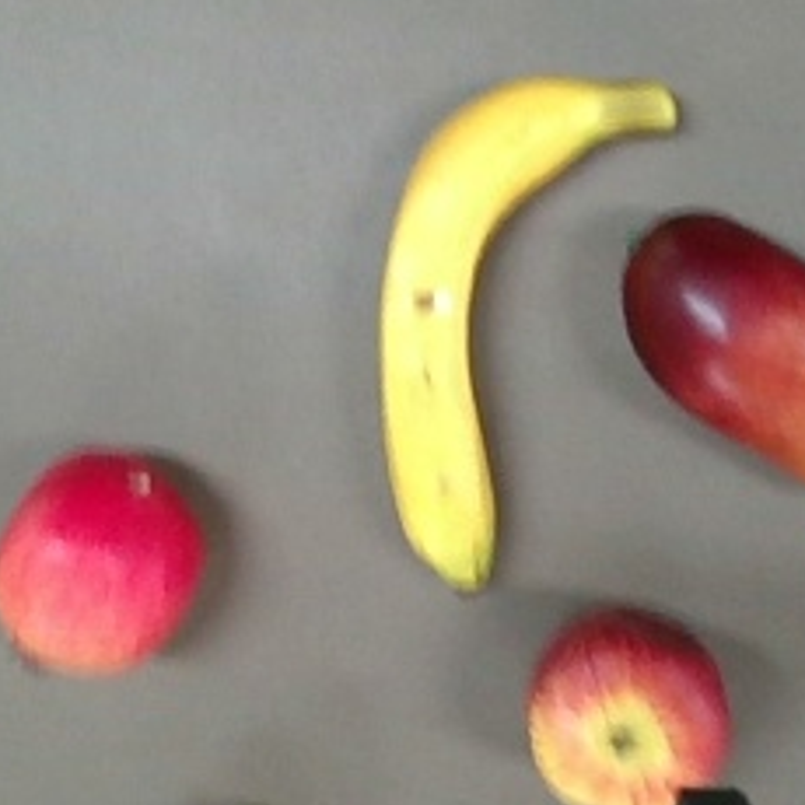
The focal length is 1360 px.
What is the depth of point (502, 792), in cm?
51.7
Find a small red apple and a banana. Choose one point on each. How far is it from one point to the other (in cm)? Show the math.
Small red apple: pixel (103, 547), depth: about 47.5 cm
Banana: pixel (512, 138), depth: about 47.2 cm
Difference across the image: about 20.2 cm
Depth difference = 47.5 - 47.2 = 0.3 cm
Distance = sqrt(difference across the image^2 + depth difference^2) = sqrt(20.2^2 + 0.3^2) = 20.2 cm
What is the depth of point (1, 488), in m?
0.545
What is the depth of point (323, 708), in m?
0.528
